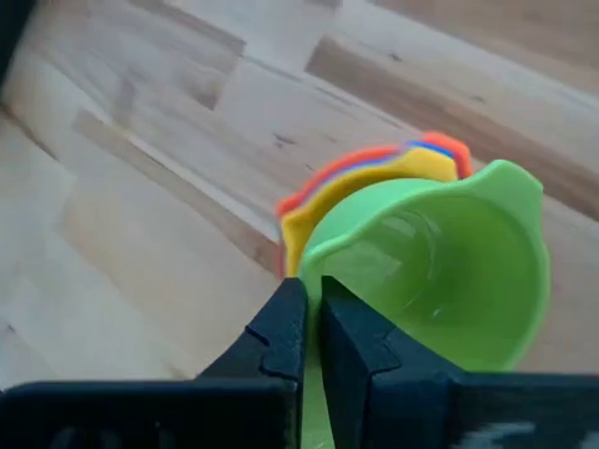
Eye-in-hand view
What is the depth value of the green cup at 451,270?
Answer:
136 millimetres.
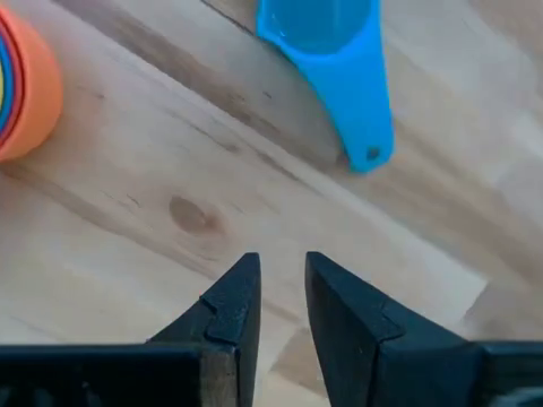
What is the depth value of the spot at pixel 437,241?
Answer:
253 millimetres.
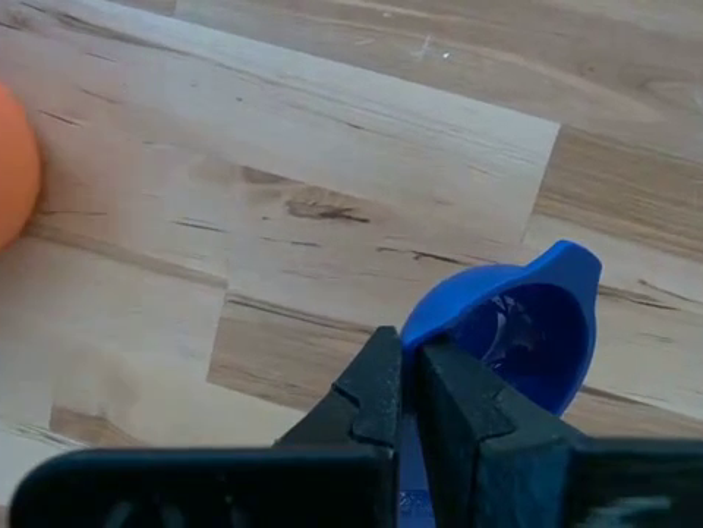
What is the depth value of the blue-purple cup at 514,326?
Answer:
128 millimetres.
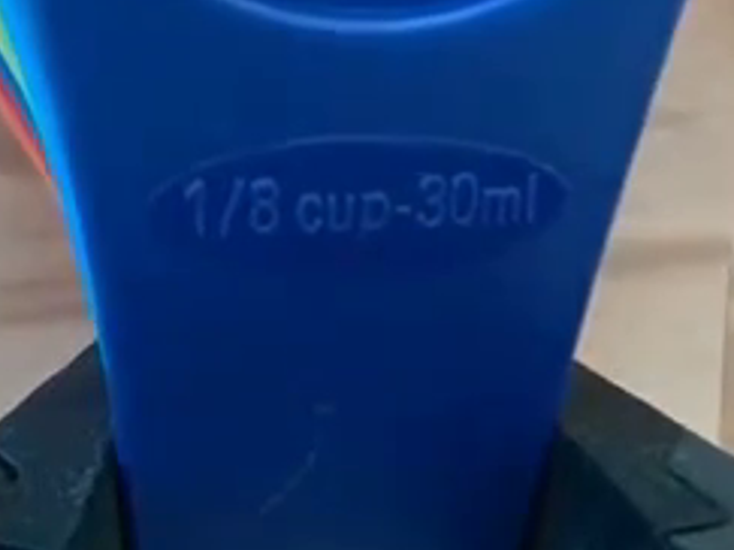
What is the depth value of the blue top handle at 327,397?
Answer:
78 millimetres.
